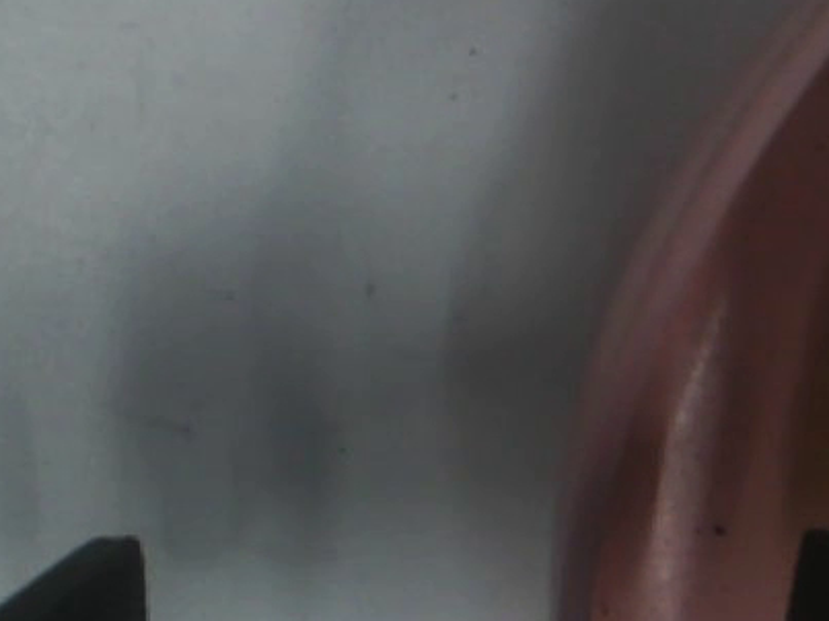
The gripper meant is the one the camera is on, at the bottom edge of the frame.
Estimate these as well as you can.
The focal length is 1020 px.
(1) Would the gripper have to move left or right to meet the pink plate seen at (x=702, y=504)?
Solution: right
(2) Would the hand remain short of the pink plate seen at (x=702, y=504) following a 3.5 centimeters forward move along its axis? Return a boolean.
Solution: false
